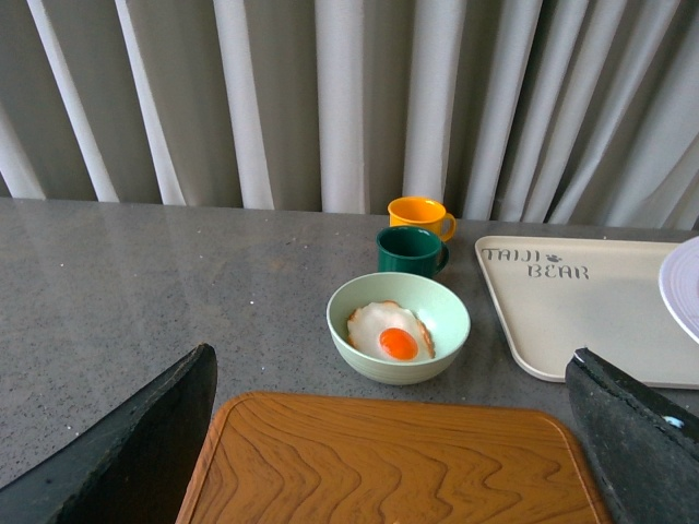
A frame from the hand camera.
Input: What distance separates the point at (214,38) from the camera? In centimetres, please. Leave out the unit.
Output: 59.5
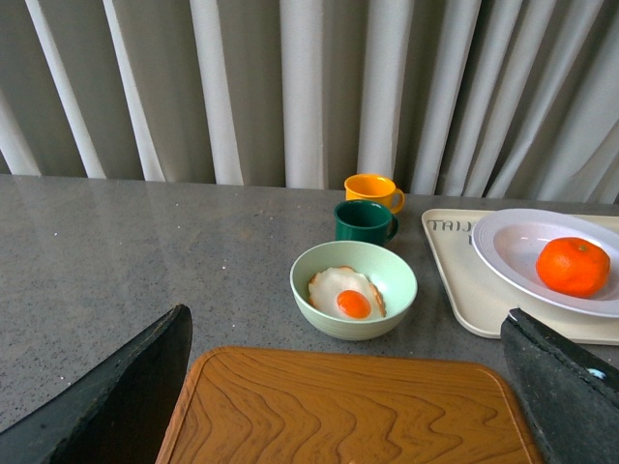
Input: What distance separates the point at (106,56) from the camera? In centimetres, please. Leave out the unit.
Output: 63.0
